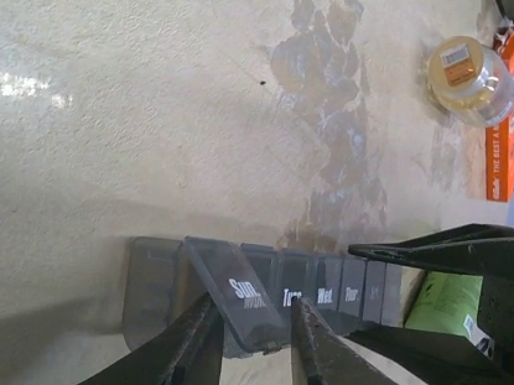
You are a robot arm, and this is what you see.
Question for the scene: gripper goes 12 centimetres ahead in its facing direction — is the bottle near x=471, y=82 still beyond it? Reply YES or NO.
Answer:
YES.
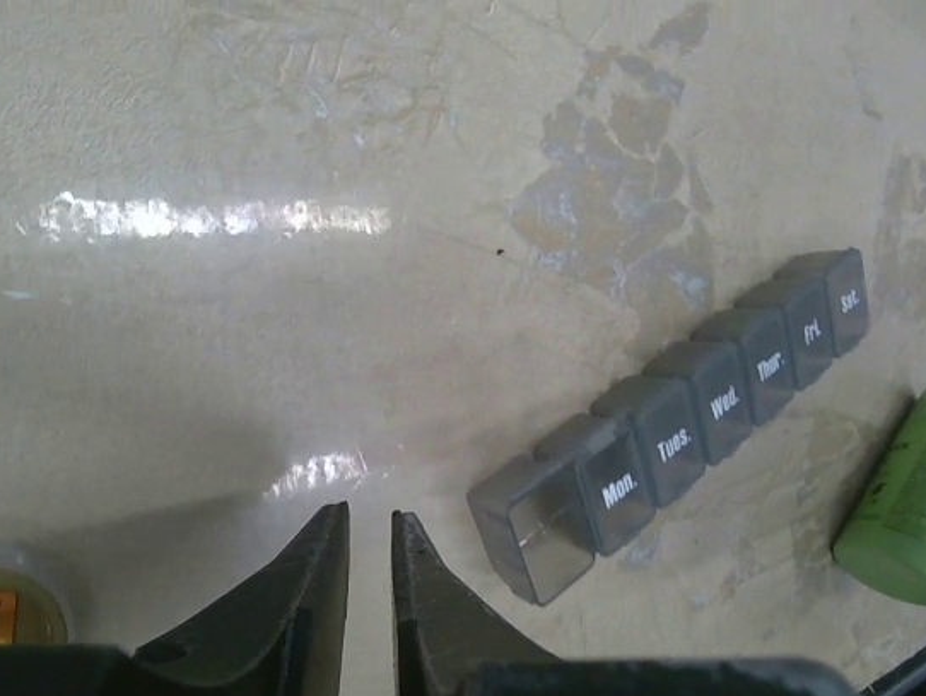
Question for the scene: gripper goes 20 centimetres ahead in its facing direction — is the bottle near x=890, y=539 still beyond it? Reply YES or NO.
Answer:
NO.
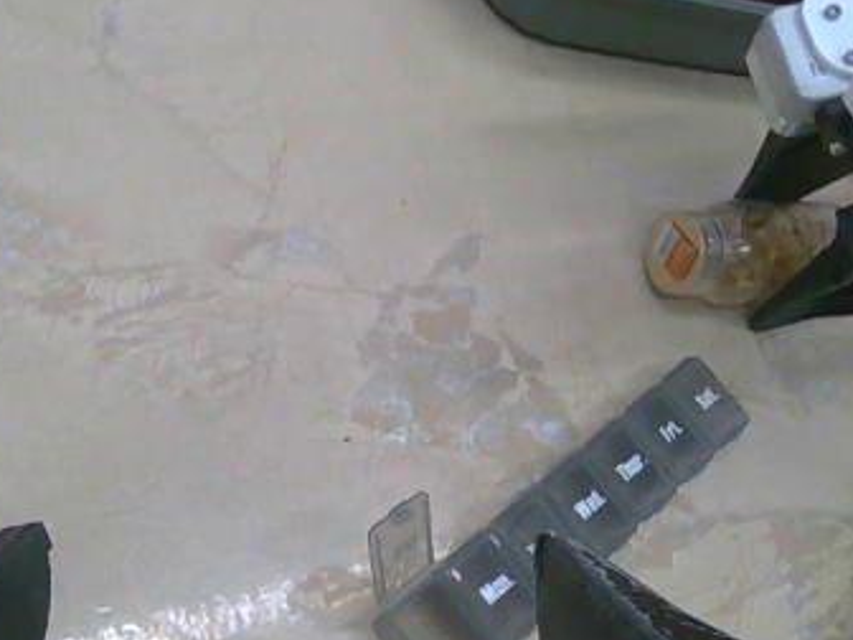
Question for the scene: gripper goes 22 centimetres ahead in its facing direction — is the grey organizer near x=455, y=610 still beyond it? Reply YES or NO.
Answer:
NO.
